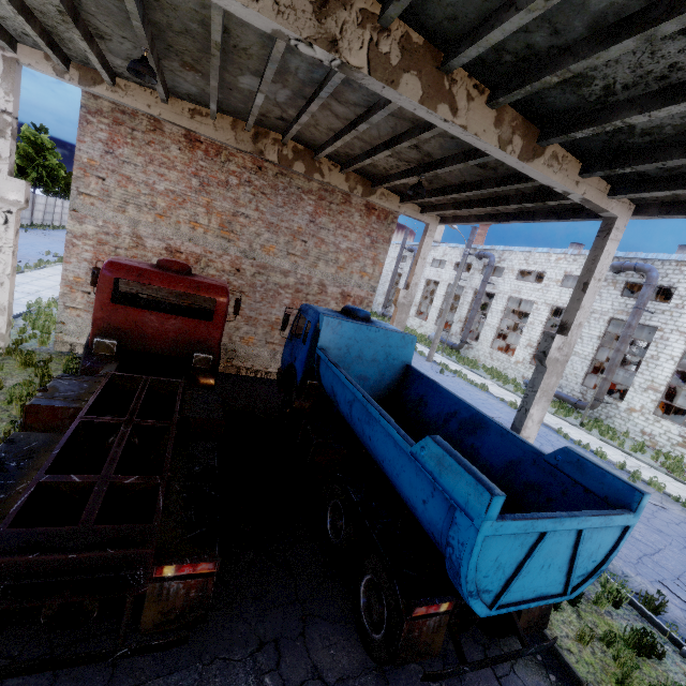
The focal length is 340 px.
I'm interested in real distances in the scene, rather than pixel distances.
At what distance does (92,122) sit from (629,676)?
55.3 feet

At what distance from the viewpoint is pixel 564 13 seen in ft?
13.0

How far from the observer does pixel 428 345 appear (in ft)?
110

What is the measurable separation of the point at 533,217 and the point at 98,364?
12024 millimetres

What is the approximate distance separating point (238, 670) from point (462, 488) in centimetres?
356

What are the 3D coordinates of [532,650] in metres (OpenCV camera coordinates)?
(2.55, 4.14, 4.63)

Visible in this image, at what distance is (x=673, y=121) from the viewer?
4.92m

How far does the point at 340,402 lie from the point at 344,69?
222 inches

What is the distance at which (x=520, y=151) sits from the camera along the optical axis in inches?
238

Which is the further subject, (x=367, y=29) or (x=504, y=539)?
(x=367, y=29)

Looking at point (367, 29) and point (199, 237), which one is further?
point (199, 237)

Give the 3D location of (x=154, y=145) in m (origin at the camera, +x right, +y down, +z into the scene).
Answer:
(-5.72, -6.01, 10.43)

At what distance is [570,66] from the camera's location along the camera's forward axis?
427cm

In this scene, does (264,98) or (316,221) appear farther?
(316,221)

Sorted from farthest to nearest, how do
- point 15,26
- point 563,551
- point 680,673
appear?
point 15,26 → point 680,673 → point 563,551

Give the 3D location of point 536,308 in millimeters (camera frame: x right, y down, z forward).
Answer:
(16375, -2948, 29031)

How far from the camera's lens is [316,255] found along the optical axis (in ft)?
43.1

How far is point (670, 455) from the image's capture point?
61.0ft

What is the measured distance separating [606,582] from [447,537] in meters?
6.42

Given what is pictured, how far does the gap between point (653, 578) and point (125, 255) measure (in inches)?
665

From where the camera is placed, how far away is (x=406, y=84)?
5.04 meters

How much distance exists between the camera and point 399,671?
4652 mm

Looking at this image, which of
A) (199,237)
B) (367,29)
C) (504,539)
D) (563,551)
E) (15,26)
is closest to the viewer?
(504,539)
